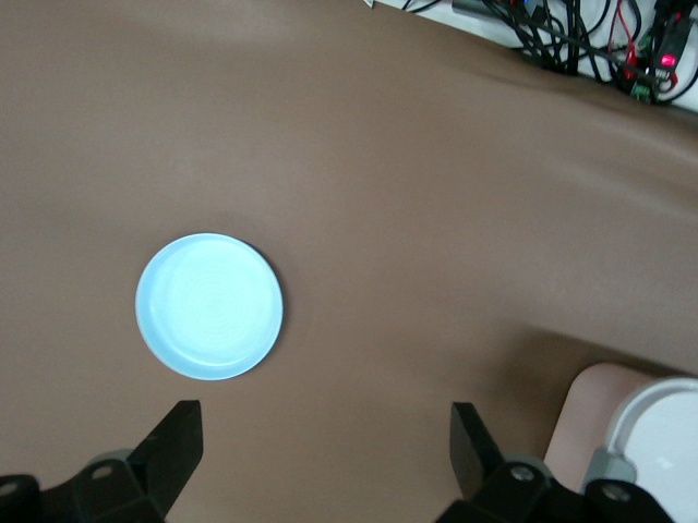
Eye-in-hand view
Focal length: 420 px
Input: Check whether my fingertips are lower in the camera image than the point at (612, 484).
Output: No.
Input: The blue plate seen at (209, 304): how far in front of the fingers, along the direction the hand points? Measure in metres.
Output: Looks like 0.375 m.
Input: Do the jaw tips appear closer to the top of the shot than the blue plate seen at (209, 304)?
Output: No.
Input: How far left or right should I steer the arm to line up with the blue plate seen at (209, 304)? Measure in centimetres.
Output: Something like 17.3 cm left.
